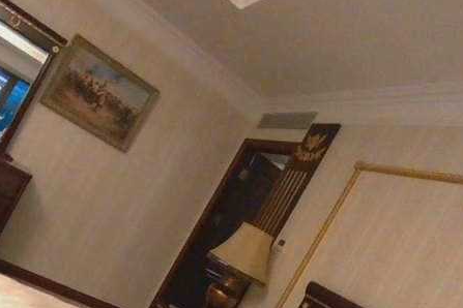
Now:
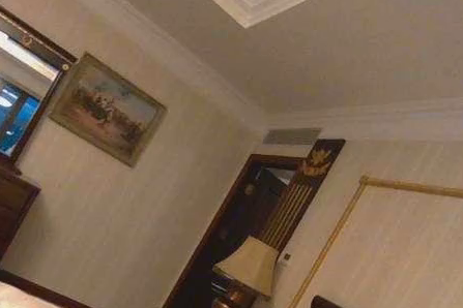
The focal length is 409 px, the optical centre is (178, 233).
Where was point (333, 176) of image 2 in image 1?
[327, 161]
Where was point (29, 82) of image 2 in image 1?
[18, 64]
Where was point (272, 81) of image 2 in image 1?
[267, 64]
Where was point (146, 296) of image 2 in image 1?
[140, 282]
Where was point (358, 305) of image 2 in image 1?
[353, 291]
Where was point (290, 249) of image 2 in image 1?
[285, 234]
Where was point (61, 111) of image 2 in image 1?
[52, 94]
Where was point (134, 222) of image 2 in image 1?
[127, 208]
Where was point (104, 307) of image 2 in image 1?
[97, 293]
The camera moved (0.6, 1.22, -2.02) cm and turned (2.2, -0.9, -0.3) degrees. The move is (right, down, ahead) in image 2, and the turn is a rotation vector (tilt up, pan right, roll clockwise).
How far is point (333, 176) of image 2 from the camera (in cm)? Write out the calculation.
In image 1: (327, 161)
Lens distortion: small
Without the rotation = (327, 161) rotated by (-2.2, 0.9, 0.3) degrees = (334, 178)
Shift in y = 178 − 176 = 2 px, too small to triangulate
Estimated depth ≈ 276.4 cm
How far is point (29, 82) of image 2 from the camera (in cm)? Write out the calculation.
In image 1: (18, 64)
Lens distortion: small
Without the rotation = (18, 64) rotated by (-2.2, 0.9, 0.3) degrees = (29, 82)
Shift in x = 29 − 29 = 0 px, too small to triangulate
Estimated depth ≈ 303.3 cm
